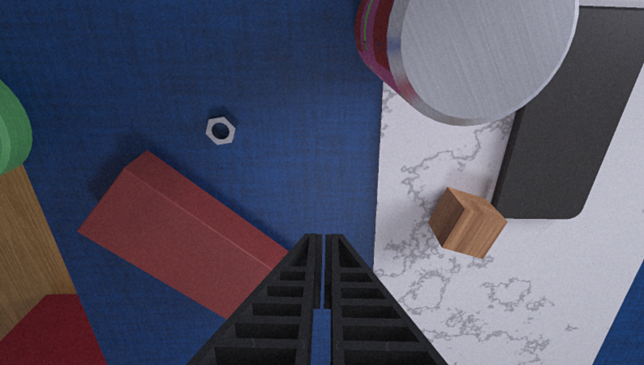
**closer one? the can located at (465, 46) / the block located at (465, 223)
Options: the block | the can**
the can

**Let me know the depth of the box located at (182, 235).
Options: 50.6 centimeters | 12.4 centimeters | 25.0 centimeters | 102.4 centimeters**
25.0 centimeters

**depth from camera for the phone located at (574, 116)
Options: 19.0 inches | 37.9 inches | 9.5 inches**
9.5 inches

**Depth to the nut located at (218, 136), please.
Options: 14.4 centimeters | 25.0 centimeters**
25.0 centimeters

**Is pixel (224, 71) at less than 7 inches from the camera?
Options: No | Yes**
No

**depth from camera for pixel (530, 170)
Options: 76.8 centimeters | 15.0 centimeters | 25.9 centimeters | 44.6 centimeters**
25.9 centimeters

